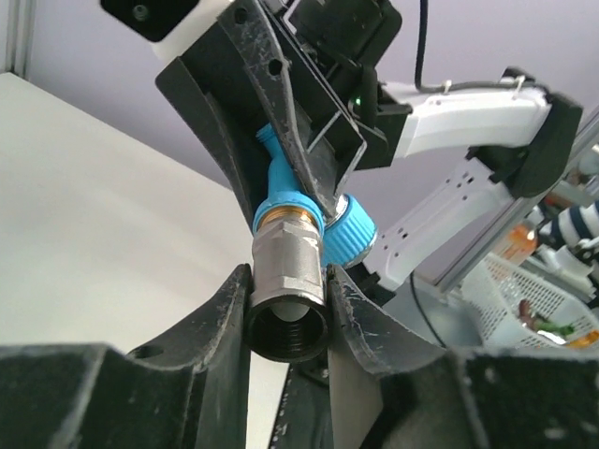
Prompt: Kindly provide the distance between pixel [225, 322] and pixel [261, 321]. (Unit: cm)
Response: It's about 3.5 centimeters.

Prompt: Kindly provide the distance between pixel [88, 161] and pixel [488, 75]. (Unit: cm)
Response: It's about 71.3 centimeters.

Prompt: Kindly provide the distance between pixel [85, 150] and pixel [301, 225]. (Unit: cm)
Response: It's about 69.7 centimeters.

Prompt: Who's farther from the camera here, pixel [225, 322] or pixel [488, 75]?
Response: Pixel [488, 75] is more distant.

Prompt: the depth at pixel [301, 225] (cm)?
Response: 14.2 centimeters or so.

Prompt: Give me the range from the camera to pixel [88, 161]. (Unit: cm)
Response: Estimated at 68.9 centimeters.

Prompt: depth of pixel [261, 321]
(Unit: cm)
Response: About 12.5 centimeters.

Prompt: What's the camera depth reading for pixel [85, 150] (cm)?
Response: About 70.9 centimeters from the camera.

